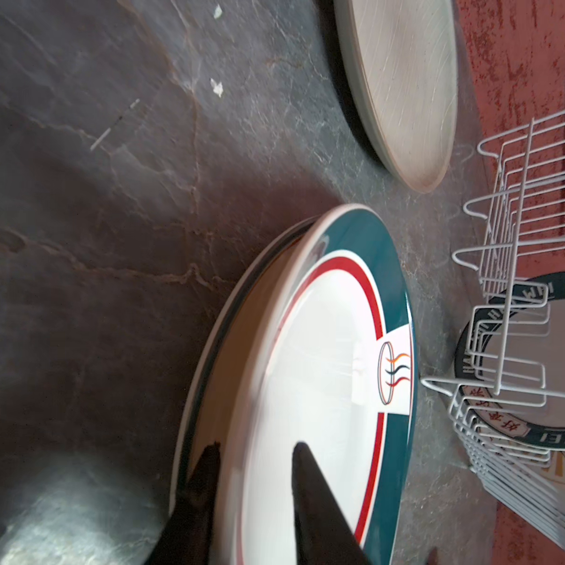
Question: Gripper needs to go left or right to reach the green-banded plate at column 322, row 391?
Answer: Right.

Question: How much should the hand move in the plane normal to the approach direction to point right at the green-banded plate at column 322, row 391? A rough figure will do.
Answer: 34 mm to the right and 37 mm down.

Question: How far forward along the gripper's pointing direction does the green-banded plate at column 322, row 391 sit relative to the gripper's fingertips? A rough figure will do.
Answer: 63 mm.

